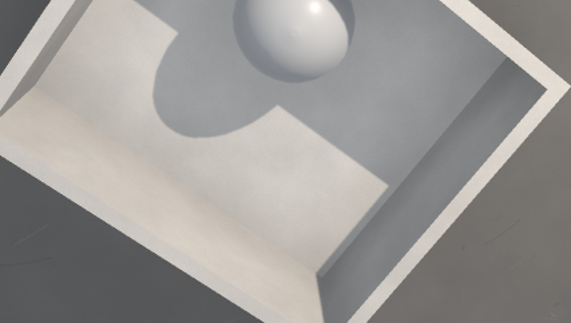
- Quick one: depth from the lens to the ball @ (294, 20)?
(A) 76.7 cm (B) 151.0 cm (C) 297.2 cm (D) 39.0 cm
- (D) 39.0 cm
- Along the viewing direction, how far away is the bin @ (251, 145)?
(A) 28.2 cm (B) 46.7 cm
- (B) 46.7 cm
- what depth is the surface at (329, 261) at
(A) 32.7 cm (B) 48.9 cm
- (B) 48.9 cm
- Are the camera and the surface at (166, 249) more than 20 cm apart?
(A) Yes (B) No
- (A) Yes
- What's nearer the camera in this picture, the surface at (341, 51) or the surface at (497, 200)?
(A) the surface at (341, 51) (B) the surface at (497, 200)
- (A) the surface at (341, 51)
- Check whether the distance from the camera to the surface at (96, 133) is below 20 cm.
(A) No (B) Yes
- (A) No
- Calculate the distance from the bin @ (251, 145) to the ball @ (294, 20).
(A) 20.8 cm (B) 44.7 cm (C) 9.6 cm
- (C) 9.6 cm
